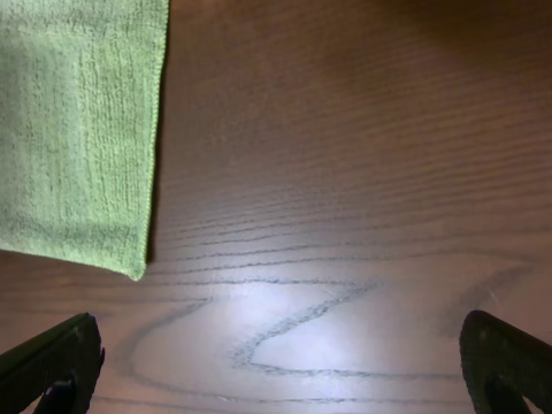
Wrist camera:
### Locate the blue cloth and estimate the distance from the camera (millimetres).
Not in view.

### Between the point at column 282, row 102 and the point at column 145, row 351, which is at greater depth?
The point at column 145, row 351.

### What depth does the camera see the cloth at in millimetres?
251 millimetres.

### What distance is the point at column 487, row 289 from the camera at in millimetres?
212 millimetres.

